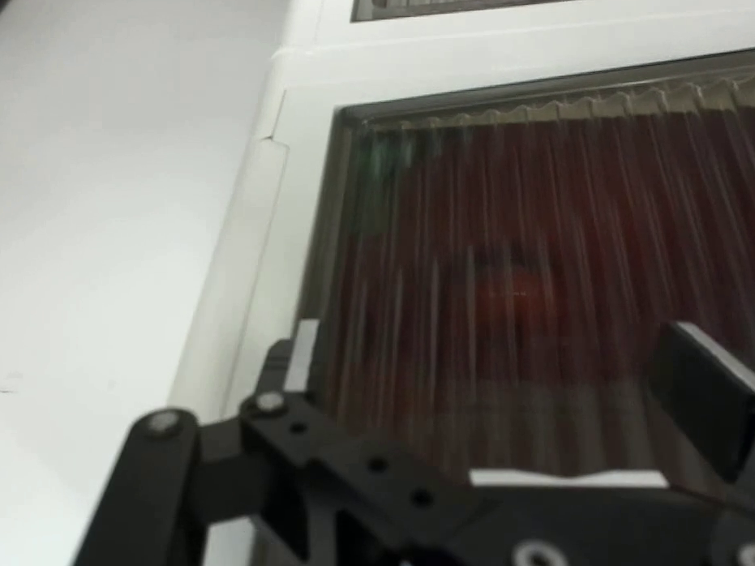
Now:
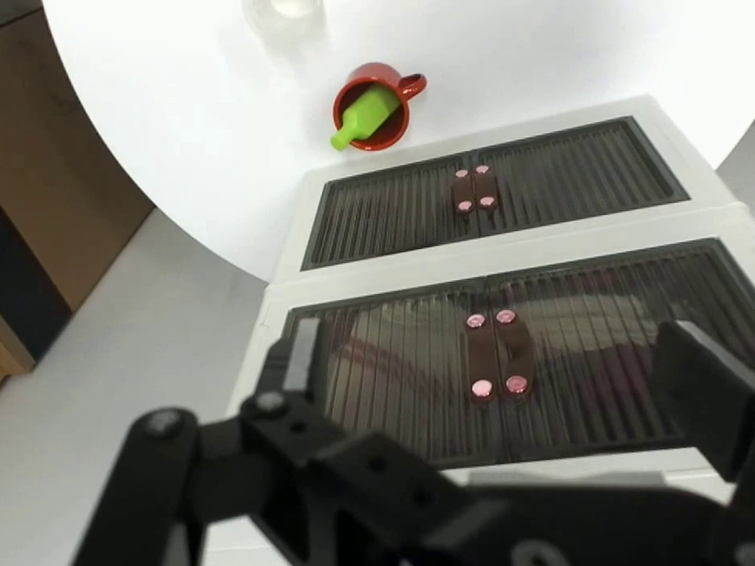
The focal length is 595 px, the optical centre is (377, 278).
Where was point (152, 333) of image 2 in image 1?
[122, 16]
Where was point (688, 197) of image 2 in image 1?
out of view
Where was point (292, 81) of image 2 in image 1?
out of view
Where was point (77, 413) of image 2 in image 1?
[35, 95]
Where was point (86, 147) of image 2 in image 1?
out of view
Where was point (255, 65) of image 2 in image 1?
out of view
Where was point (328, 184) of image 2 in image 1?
out of view
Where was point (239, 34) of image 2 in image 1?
out of view
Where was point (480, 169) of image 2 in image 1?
out of view
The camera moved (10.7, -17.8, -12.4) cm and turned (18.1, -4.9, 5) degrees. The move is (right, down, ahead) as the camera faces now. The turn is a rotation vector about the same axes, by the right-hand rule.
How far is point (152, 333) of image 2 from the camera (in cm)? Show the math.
Same point in image 1: (122, 16)
Lens distortion: small
Without the rotation = (122, 16) rotated by (-18.1, 4.9, -5) degrees = (185, 242)
Disparity in y = 242 - 333 = -91 px
Pixels from centre = 242 - 278 = -36 px
Depth = (focal length * move down - pixels from centre * move ahead) / disparity = (595 * (-17.8) - (-36) * (-12.4)) / (-91) = (-10591 - 446.4) / (-91) = -11037.4 / (-91) = 121.3 cm
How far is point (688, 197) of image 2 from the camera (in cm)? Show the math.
Same point in image 1: out of view, so can't triangulate
Depth by eye: about 55.5 cm
